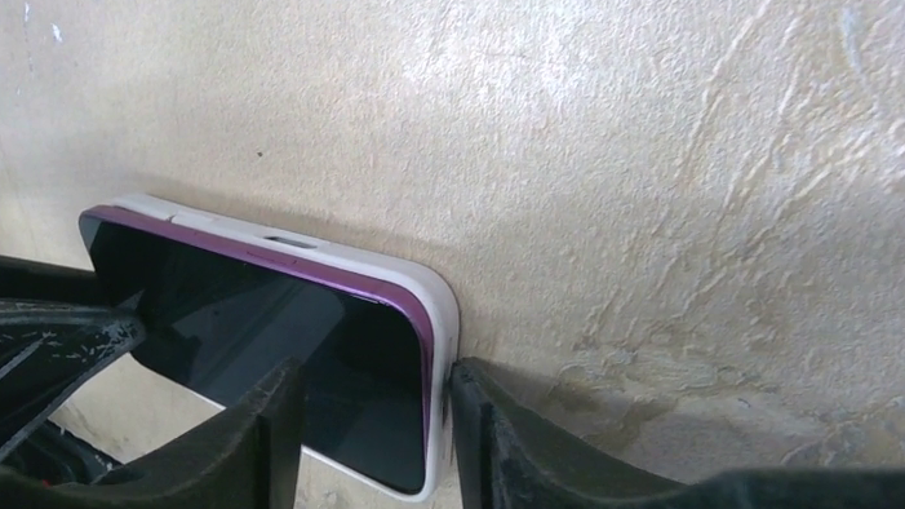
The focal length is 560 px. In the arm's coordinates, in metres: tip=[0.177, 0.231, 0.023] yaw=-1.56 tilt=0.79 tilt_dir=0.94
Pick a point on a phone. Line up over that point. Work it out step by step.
Phone: at (249, 293)
Going straight down, the gripper lands at: (377, 370)
Offset right in the image ≈ -0.043 m
Offset up in the image ≈ 0.012 m
Image right, in the arm's axes = (cos(yaw), sin(yaw)) = (cos(-1.56), sin(-1.56)) = (0.011, -1.000)
Image up, in the arm's axes = (-sin(yaw), cos(yaw)) = (1.000, 0.011)
Move = offset right × image right + offset up × image up = -0.043 × (0.011, -1.000) + 0.012 × (1.000, 0.011) = (0.012, 0.043) m
Target = tip + move = (0.177, 0.231) + (0.012, 0.043) = (0.189, 0.274) m
Length of the move = √(0.012² + 0.043²) = 0.045 m
Lined up before the move (within 0.02 m)? 0.045 ≥ 0.02, so no
